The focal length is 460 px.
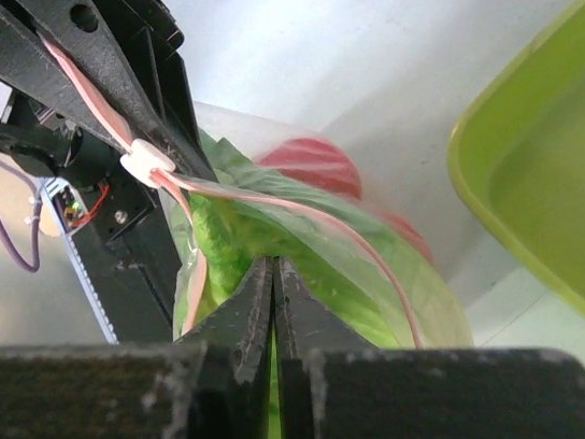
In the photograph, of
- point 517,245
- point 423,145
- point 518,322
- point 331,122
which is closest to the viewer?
point 517,245

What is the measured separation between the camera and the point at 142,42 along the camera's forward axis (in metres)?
0.189

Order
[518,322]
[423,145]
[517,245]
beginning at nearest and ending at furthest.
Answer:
[517,245] < [518,322] < [423,145]

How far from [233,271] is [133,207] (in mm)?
407

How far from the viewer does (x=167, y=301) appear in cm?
47.1

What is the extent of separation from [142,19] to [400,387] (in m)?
0.196

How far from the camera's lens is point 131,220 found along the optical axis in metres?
0.512

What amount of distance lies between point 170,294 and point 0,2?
36.4 cm

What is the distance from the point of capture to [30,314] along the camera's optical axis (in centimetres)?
52.0

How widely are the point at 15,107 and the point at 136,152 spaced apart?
0.346 meters

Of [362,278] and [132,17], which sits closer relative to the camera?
[362,278]

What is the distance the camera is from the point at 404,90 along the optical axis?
0.474 m

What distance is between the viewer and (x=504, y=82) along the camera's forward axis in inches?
14.11

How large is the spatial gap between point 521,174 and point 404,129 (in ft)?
0.373

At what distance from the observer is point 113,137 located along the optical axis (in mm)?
162

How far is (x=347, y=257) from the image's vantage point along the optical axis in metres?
0.166

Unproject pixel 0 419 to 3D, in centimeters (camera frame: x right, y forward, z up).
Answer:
(-2.0, 3.1, -1.4)

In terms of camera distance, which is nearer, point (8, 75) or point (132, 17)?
point (8, 75)

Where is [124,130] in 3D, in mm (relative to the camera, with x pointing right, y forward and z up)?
(-59, 160, 31)

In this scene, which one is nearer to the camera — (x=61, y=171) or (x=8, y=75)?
(x=8, y=75)

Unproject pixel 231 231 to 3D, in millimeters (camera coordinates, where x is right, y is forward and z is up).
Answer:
(-20, 149, -4)

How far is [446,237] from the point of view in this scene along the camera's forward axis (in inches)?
16.25

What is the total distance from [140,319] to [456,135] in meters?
0.348
